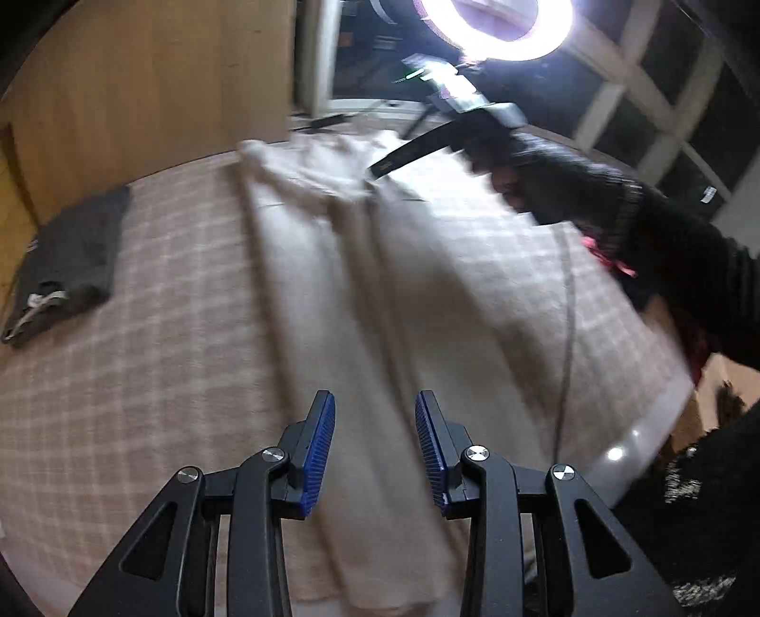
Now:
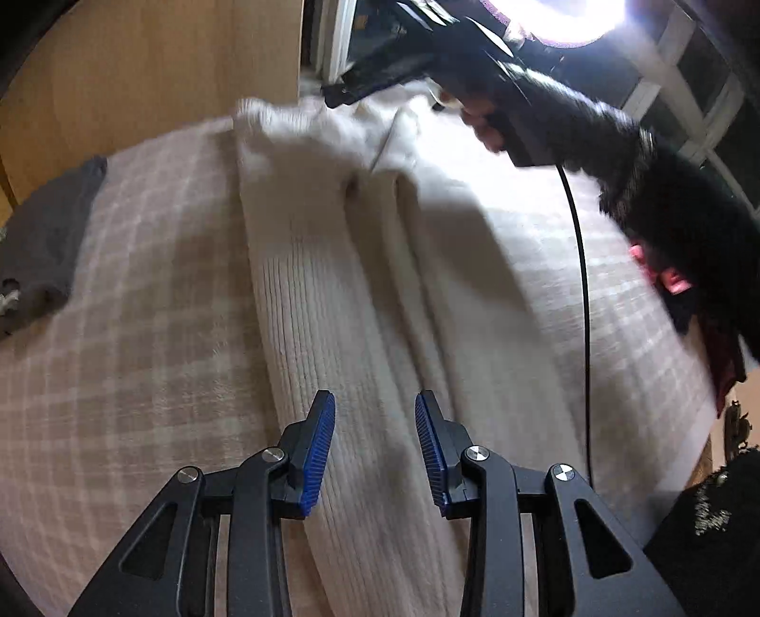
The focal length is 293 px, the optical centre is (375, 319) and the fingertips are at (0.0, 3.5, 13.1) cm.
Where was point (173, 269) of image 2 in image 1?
[202, 272]
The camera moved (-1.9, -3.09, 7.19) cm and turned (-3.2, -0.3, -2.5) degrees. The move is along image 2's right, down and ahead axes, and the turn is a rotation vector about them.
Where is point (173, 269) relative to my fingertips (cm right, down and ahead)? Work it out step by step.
Same point in image 1: (202, 272)
Lens distortion: too large to triangulate
Depth by eye ≈ 17.0 cm
Right of the camera ≈ -14.4 cm
Down from the camera ≈ -3.6 cm
From the fingertips = (right, down, depth) - fingertips = (-14.4, -3.6, 17.0) - (0.0, 3.5, 13.1) = (-14.4, -7.1, 3.9) cm
Between the fingers? no
